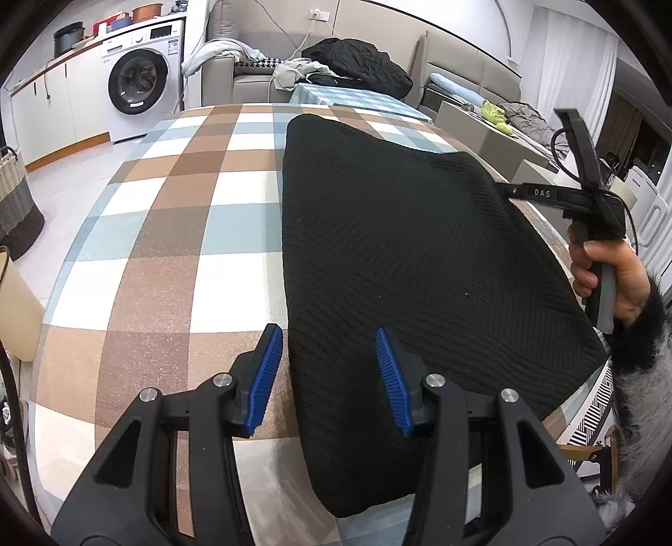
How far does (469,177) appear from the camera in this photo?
12.41 inches

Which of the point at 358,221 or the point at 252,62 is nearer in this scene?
the point at 358,221

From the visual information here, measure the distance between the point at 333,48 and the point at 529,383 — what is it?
2.237 metres

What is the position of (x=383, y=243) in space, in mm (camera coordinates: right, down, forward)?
(44, -17, 208)

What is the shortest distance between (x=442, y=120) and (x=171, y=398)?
4.526 ft

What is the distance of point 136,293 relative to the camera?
0.520 feet

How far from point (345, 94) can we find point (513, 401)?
5.261 ft

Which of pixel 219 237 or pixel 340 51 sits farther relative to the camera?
pixel 340 51

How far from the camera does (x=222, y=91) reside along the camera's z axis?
1415 millimetres

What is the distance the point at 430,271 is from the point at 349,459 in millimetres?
151

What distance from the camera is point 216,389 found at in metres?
0.070

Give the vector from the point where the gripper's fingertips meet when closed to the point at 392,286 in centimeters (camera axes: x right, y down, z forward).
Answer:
(4.6, -1.9, 5.1)

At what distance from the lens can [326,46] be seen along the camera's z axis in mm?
1519

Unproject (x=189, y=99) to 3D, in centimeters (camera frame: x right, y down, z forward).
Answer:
(-107.3, -126.1, 147.2)

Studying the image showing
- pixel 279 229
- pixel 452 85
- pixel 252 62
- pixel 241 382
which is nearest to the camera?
pixel 241 382

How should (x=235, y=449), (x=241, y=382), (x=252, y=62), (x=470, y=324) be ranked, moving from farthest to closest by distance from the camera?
(x=252, y=62)
(x=470, y=324)
(x=235, y=449)
(x=241, y=382)

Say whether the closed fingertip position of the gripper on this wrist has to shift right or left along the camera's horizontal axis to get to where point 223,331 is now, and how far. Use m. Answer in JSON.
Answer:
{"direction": "left", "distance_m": 0.070}

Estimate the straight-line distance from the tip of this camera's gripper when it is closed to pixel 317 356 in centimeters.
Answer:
1.9

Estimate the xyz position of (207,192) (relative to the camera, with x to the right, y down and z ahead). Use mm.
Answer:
(-135, -79, 256)

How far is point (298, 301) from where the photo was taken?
0.525ft

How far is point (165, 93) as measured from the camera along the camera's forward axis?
1.378 m

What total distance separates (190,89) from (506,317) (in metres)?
2.192

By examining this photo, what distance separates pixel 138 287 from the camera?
16.2cm

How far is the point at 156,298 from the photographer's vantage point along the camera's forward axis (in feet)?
0.527

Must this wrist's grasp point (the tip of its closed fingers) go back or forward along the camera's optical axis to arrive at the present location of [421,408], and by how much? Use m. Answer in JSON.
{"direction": "back", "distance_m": 0.062}

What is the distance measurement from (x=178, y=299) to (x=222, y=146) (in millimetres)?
274
